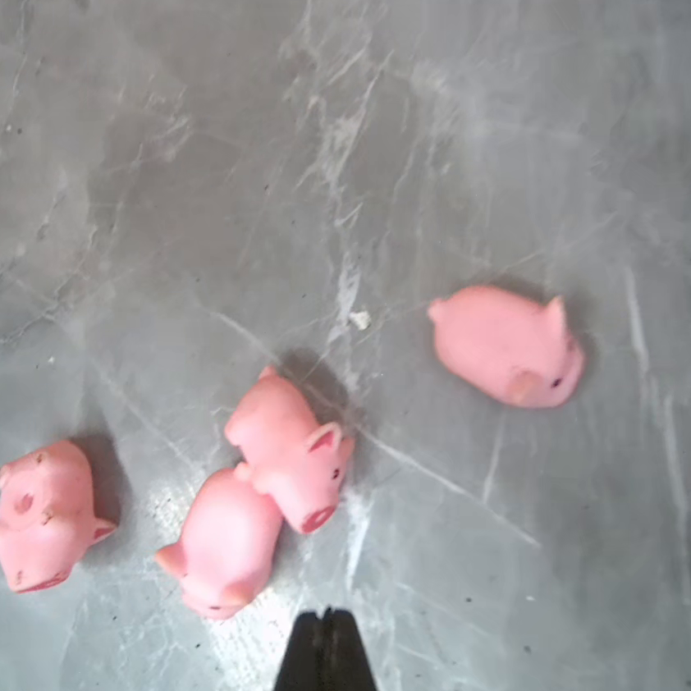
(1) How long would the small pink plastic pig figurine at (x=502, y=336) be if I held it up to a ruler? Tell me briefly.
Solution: I'd say 4.6 cm.
